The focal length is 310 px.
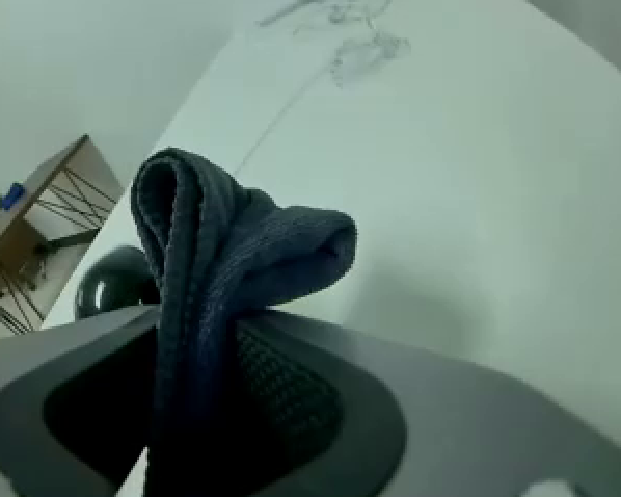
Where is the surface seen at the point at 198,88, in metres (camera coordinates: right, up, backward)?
(-0.238, 0.352, -0.603)

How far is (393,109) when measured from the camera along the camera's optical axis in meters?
0.283

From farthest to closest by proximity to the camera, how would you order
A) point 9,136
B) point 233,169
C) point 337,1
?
1. point 9,136
2. point 337,1
3. point 233,169

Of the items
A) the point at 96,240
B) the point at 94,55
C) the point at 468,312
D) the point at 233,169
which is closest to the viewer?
the point at 468,312

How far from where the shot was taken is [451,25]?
12.37 inches

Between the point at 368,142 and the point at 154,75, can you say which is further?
the point at 154,75

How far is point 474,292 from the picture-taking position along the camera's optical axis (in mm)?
172

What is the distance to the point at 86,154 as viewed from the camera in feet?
4.025

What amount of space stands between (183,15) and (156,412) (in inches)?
42.49

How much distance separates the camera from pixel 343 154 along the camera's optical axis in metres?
0.280

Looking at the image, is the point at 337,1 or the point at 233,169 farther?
the point at 337,1

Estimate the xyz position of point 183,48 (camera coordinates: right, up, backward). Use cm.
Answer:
(-40.0, 66.5, -84.9)

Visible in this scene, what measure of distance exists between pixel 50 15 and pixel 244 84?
0.989 metres

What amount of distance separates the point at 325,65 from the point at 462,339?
1.233 feet

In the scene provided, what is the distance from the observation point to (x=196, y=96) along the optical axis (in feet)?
1.895

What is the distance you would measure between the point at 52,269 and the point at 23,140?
1240 mm

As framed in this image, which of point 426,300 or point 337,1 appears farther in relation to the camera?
point 337,1

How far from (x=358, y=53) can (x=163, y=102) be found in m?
0.959

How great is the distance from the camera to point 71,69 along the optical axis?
2.821 ft

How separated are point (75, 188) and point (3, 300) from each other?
177.2 cm

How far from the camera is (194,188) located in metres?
0.090

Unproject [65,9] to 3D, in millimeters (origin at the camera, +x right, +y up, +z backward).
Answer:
(-832, 819, -656)

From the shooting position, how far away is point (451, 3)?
34.3 centimetres
